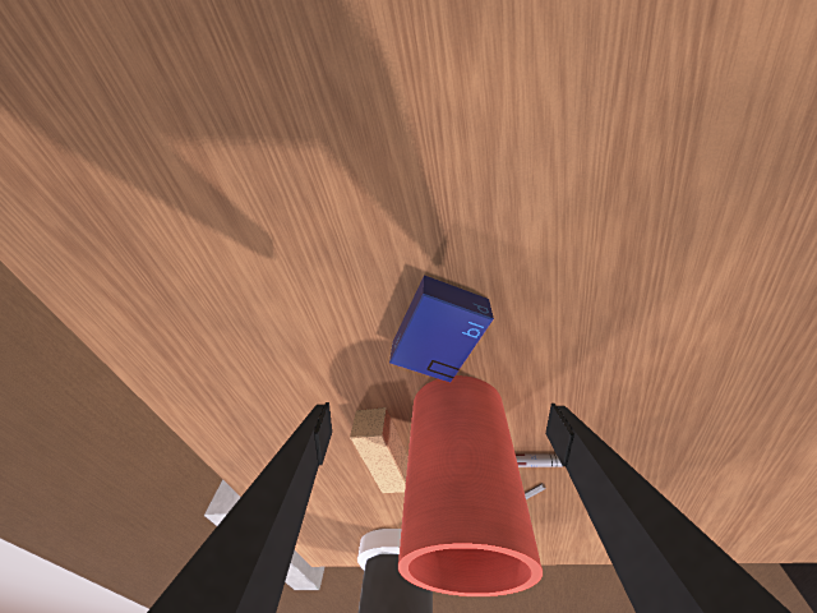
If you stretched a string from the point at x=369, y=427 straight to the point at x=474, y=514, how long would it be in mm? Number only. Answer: 98
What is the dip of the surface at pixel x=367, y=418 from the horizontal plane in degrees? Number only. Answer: 90
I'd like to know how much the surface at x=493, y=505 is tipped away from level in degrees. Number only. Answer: 89
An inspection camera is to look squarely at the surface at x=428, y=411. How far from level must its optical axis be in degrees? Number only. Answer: 2
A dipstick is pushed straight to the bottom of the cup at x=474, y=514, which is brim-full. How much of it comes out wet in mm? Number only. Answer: 86
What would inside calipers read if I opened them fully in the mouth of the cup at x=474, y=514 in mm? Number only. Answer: 56
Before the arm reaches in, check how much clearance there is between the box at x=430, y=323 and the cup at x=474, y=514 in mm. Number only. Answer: 14
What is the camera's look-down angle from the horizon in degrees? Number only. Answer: 55
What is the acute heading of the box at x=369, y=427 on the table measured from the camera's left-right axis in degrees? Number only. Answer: 76
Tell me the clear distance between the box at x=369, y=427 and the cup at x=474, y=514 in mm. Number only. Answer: 18
